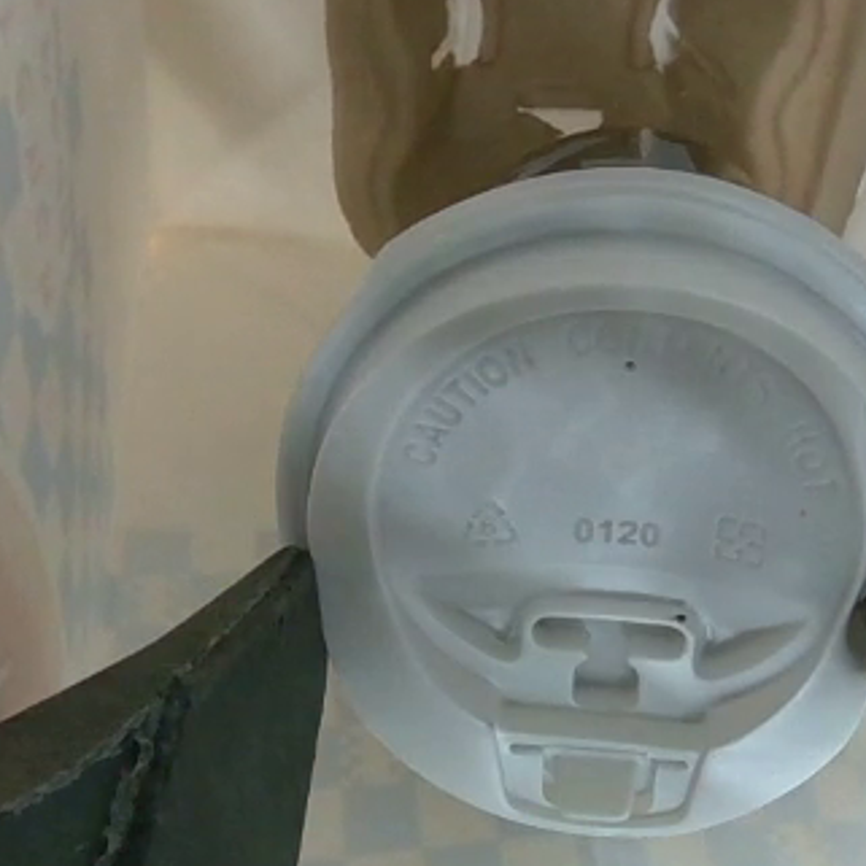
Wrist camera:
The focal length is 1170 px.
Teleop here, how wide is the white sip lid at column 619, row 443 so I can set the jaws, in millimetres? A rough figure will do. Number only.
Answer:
72
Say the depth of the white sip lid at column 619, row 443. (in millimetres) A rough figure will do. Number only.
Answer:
135
